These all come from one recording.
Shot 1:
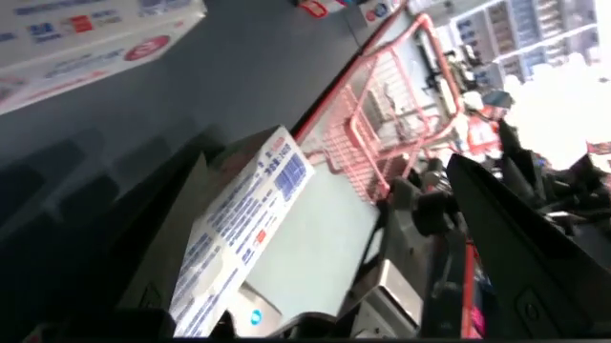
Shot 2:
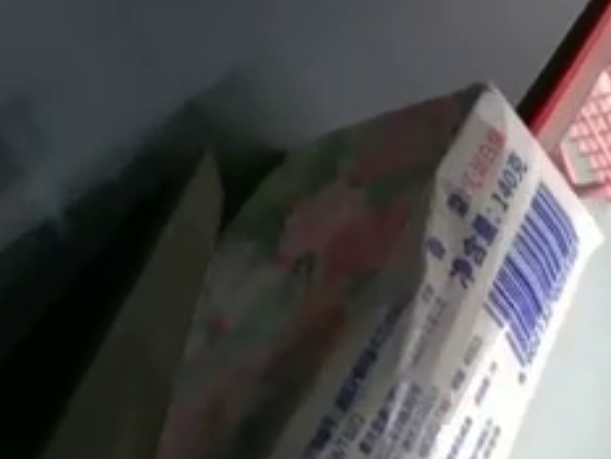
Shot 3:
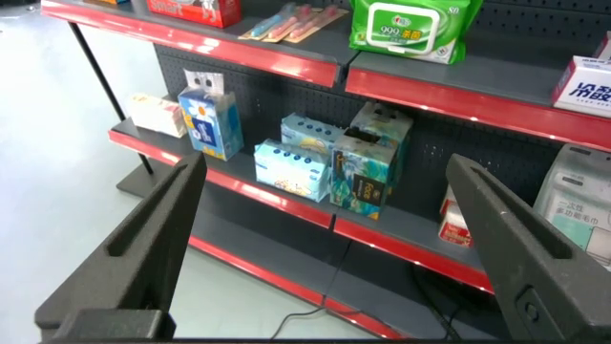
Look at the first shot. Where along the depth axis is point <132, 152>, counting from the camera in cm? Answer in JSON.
{"estimate_cm": 18.1}
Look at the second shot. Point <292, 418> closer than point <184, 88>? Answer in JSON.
{"estimate": true}
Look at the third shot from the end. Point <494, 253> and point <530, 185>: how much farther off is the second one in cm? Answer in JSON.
{"estimate_cm": 38.3}
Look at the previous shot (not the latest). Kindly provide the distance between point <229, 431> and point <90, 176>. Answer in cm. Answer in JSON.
{"estimate_cm": 6.0}
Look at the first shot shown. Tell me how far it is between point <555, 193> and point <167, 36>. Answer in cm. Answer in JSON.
{"estimate_cm": 59.6}
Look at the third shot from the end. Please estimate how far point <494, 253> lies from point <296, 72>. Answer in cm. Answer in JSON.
{"estimate_cm": 28.4}
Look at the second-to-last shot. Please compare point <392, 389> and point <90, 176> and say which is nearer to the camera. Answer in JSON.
{"estimate": "point <392, 389>"}
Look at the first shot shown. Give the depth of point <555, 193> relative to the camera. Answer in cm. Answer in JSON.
{"estimate_cm": 50.6}
